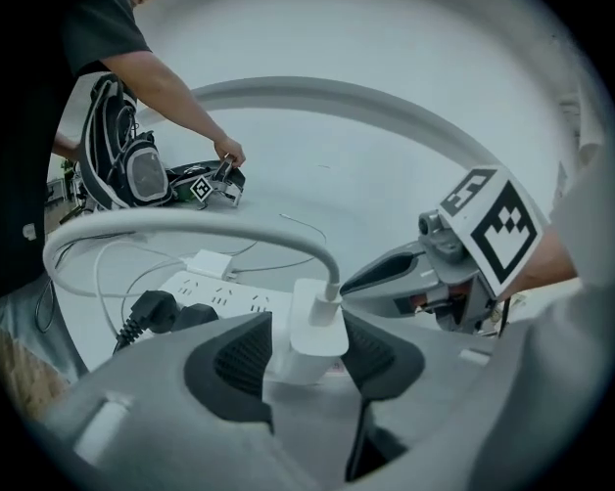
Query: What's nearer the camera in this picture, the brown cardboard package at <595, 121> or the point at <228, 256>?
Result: I don't see the brown cardboard package anywhere in the frame.
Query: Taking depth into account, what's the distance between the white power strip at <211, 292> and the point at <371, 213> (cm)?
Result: 104.3 centimeters
